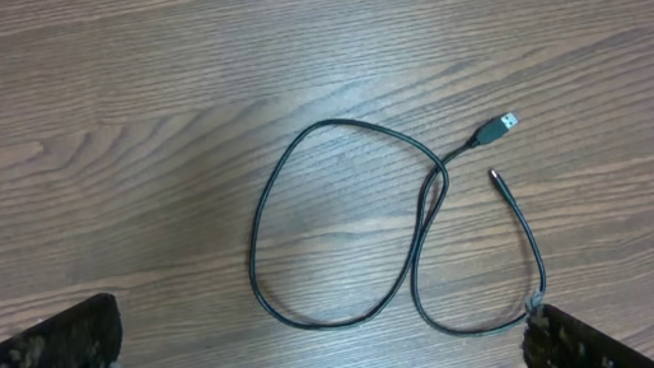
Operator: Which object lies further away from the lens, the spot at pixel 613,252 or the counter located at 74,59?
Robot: the spot at pixel 613,252
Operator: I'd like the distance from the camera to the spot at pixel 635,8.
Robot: 37.7cm
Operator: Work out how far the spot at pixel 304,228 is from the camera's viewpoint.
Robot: 36.3cm
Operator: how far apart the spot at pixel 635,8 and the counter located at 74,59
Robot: 50.3cm
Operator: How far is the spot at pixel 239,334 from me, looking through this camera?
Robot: 36.4cm
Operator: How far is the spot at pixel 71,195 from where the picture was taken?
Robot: 34.5cm
